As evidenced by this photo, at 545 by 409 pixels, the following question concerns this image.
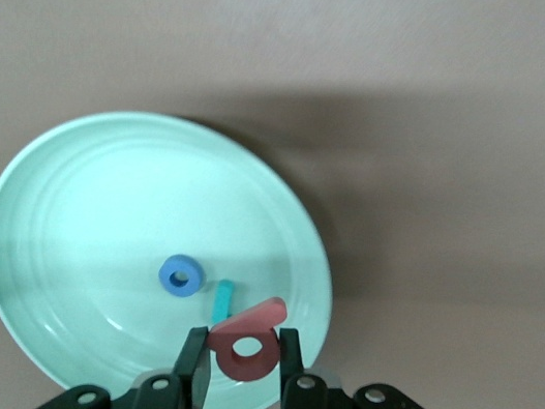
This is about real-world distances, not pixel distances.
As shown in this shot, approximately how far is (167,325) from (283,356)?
137 mm

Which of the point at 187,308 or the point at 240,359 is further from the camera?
the point at 187,308

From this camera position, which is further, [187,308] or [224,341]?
[187,308]

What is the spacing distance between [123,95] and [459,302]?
0.731 ft

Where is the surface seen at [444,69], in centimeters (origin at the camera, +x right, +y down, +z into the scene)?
(8.3, -6.5, 19.3)

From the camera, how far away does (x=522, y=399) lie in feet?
0.839

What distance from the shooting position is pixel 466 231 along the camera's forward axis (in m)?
0.220

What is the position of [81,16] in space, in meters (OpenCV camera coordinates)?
(-0.097, -0.095, 0.198)

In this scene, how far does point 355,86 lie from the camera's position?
0.199 meters

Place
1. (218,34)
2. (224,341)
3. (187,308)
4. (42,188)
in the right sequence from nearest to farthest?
(224,341), (218,34), (42,188), (187,308)

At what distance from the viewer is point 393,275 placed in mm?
233

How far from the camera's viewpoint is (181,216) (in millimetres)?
226

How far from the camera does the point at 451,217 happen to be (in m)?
0.219

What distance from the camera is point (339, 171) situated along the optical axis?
0.214 meters

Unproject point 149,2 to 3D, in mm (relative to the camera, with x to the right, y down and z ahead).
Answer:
(-61, -99, 194)

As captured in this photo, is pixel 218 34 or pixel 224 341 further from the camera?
pixel 218 34

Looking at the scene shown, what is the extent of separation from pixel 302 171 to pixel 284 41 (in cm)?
6.6

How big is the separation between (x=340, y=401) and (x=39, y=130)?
0.208 metres

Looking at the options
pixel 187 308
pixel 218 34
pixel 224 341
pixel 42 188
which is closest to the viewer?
pixel 224 341

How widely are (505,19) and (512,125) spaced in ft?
0.166

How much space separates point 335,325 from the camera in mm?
248

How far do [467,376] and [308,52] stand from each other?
0.219m

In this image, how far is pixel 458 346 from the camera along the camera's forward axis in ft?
0.808
